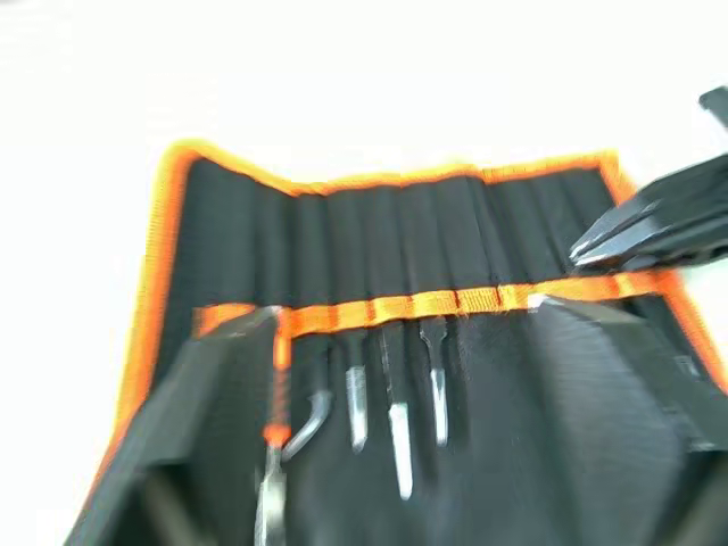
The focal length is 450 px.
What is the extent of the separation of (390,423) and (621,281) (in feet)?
0.354

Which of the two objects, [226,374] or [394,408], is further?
[394,408]

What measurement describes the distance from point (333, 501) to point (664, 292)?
0.483 feet

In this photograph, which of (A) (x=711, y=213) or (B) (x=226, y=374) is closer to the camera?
(B) (x=226, y=374)

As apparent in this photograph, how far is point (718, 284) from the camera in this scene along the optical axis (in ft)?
0.571

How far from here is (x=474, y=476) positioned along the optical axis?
0.146 meters

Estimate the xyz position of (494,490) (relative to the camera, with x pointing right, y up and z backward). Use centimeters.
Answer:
(4.3, -7.2, -14.4)

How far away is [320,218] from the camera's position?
19.0 centimetres

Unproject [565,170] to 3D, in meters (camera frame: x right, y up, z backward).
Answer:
(0.093, 0.046, -0.203)

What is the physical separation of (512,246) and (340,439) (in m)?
0.103

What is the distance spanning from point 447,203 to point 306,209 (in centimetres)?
6.1

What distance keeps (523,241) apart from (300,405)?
0.369ft

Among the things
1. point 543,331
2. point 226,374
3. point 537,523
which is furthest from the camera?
point 537,523

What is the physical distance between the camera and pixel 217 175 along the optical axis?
182mm

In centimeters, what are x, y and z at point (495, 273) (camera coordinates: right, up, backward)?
(5.3, -0.1, -17.8)

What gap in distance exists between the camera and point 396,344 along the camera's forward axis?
16.5 centimetres

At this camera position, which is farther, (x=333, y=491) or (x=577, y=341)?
(x=333, y=491)

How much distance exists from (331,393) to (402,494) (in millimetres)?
40

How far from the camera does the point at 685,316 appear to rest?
16.7 centimetres

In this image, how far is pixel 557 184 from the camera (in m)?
0.199

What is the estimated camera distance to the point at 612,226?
0.559 feet

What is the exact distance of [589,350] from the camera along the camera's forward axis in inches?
3.08

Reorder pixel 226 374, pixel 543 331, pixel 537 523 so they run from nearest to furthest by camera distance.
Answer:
pixel 226 374 < pixel 543 331 < pixel 537 523
